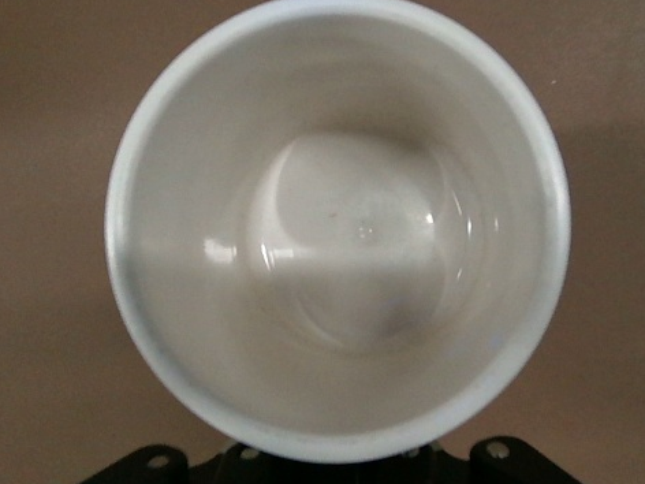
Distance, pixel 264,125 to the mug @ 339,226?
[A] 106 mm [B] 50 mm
[B]
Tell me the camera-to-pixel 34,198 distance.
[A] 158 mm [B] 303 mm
[B]
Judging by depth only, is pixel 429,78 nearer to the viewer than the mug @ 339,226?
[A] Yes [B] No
[A]
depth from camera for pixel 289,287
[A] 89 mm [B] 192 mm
[B]
